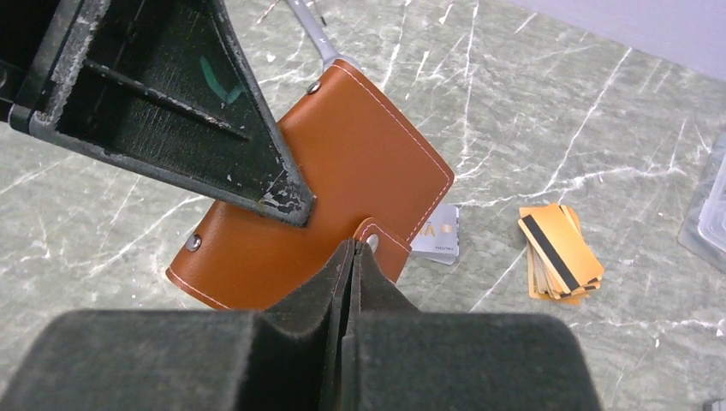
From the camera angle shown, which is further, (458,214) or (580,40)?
(580,40)

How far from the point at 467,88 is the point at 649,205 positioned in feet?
0.854

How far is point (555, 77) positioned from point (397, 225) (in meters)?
0.467

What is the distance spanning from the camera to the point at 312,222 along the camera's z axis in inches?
5.73

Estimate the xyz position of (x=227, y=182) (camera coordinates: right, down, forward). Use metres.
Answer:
(-0.049, -0.007, 0.128)

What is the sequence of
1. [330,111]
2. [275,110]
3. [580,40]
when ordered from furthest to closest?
[580,40] > [275,110] > [330,111]

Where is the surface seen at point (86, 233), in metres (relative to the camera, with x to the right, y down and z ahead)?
(-0.277, 0.029, 0.360)

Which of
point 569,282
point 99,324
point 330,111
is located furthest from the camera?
point 569,282

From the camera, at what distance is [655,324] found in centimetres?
38.0

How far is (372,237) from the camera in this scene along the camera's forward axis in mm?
149

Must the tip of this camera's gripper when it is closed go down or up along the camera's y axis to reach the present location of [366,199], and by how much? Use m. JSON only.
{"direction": "up", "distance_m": 0.021}

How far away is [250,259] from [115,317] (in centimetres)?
10.9

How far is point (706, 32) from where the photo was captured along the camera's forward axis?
19.77 inches

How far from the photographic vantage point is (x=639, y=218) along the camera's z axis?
43.1 cm

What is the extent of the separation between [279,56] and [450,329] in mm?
503

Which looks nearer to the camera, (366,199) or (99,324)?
(99,324)

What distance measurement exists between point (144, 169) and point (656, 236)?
50.7cm

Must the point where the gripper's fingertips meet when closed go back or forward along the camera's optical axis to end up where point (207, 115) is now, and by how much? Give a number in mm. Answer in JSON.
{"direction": "back", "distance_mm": 29}

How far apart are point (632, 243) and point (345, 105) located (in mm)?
418

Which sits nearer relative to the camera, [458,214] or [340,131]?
[340,131]

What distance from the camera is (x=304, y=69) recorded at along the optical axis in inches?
18.58

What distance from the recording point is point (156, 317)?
3.3 centimetres

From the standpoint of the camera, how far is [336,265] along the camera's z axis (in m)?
0.116

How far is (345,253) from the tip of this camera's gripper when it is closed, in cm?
2.0

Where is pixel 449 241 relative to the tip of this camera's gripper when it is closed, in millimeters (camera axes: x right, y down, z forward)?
(86, 20, 228)

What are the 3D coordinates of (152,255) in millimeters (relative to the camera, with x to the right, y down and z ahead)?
(-210, 50, 358)

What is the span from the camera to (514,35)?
1.764 feet
